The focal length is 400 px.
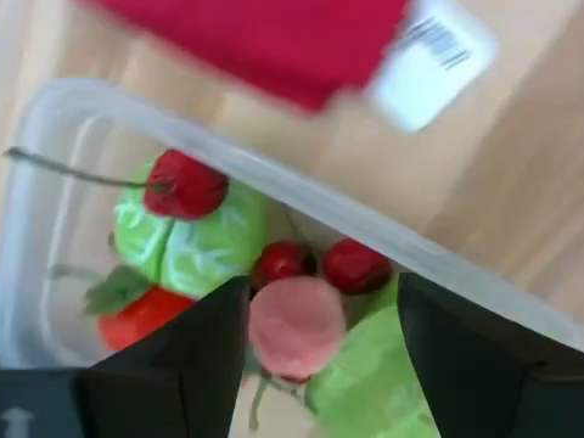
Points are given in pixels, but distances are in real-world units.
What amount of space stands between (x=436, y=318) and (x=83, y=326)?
7.08 inches

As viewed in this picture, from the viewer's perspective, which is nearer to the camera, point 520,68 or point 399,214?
point 520,68

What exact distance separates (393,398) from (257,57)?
118mm

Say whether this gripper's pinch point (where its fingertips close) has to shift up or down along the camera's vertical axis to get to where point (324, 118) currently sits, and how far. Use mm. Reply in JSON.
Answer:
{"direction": "up", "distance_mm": 56}

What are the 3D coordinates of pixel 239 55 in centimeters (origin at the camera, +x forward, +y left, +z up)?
(13.1, 1.8, 5.5)

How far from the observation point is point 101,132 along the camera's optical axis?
6.45 inches

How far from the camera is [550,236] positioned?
134 millimetres

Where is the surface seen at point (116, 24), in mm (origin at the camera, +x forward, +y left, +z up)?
(152, 69, 76)

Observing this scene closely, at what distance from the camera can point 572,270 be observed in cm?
13.5

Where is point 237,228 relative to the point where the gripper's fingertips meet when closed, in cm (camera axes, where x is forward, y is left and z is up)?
(2.0, 2.6, 1.7)

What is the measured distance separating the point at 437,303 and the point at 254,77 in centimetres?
9.4

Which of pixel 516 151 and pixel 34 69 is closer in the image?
pixel 516 151

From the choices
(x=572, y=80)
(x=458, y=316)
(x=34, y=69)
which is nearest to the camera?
(x=458, y=316)

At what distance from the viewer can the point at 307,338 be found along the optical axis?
0.119 metres

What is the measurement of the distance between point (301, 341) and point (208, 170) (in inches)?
2.33

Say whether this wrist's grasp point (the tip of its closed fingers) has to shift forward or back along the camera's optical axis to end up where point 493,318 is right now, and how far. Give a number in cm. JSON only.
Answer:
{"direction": "back", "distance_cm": 3.2}

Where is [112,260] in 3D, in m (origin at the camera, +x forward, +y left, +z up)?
(0.185, 0.085, -0.020)

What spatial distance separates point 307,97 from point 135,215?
7.0 centimetres

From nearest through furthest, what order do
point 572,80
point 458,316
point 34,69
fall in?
point 458,316 < point 572,80 < point 34,69

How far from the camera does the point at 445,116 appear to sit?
132 mm

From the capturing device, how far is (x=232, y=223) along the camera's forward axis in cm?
12.9

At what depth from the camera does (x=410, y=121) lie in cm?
13.5

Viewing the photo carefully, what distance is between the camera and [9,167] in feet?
0.608

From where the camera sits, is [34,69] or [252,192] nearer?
[252,192]

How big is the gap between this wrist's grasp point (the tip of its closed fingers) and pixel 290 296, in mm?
17

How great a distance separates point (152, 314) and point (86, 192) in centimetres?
7.4

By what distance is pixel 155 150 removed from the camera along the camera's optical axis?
0.530 ft
